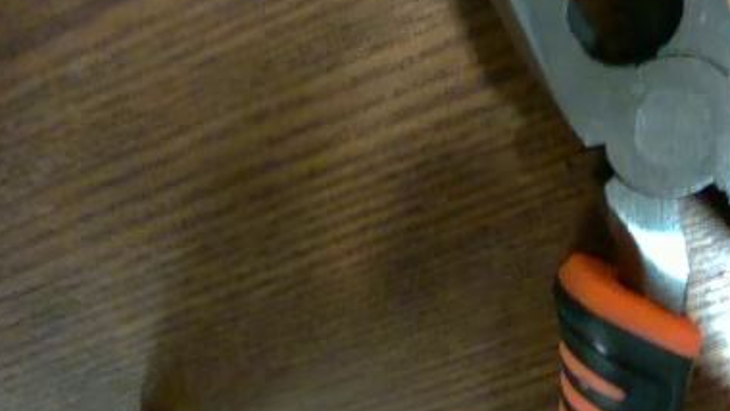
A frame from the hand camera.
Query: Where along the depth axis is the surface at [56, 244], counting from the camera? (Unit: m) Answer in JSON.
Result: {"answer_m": 0.098}
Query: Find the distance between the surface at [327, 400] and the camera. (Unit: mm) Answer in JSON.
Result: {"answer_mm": 99}
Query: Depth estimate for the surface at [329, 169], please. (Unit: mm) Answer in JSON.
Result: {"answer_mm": 90}
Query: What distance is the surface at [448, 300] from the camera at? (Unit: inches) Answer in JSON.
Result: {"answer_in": 3.6}
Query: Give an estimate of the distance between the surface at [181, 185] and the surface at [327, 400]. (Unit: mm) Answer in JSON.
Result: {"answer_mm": 40}
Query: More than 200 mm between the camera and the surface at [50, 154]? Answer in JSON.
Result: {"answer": false}
